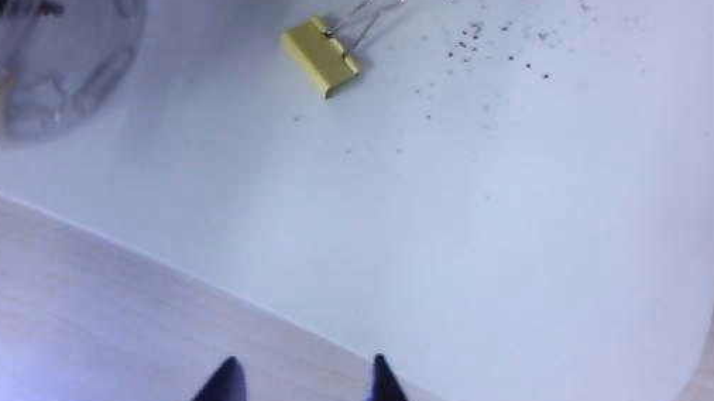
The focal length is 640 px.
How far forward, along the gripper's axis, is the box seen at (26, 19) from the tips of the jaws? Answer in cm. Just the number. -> 15.5
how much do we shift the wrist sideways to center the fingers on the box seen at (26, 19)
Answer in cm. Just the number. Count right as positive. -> -12.1
